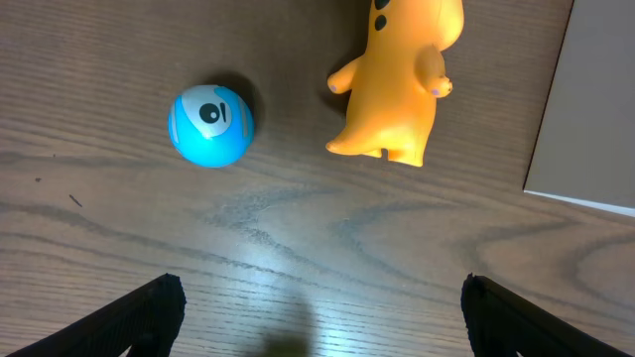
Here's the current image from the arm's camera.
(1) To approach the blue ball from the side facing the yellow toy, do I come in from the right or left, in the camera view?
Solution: right
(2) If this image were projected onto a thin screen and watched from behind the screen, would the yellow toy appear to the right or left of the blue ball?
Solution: left
